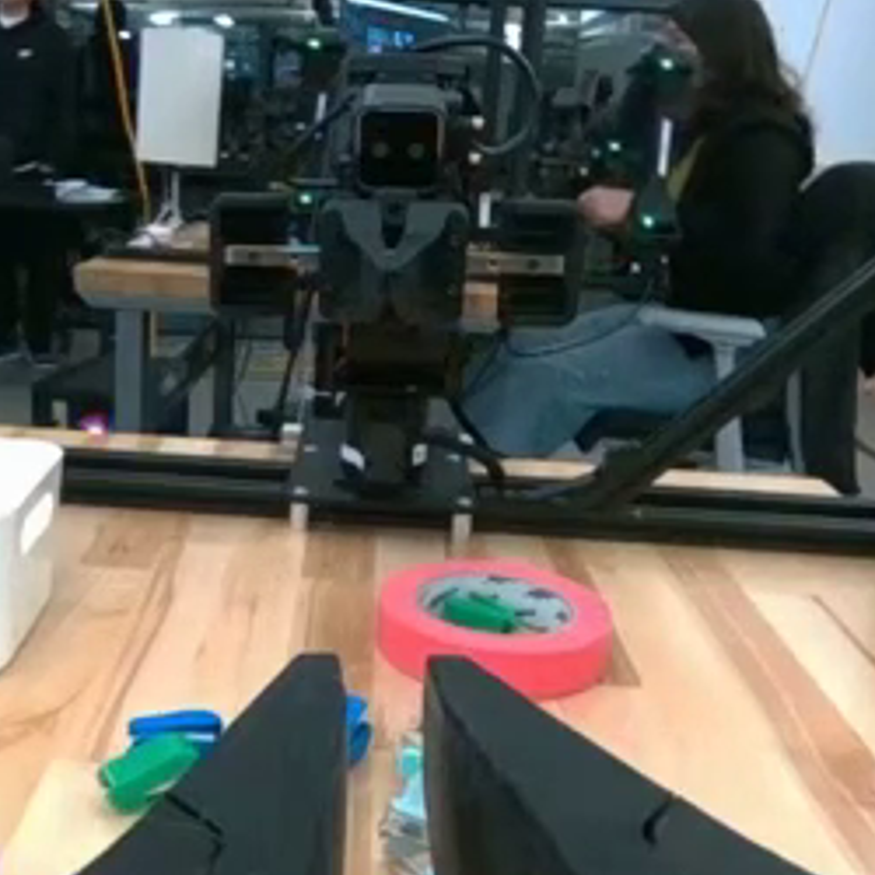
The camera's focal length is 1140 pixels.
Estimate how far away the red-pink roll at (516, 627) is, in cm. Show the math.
Physical span ≈ 11.4 cm
Opposite edges: (381, 604), (612, 645)
Span in pixels = sqrt((612 - 381)^2 + (645 - 604)^2) = 235 px
Distance = focal length * physical span / span in pixels = 1140 * 11.4 / 235 = 55.3 cm
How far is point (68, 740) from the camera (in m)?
0.482
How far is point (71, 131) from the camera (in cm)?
391.5
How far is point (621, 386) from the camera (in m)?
2.302
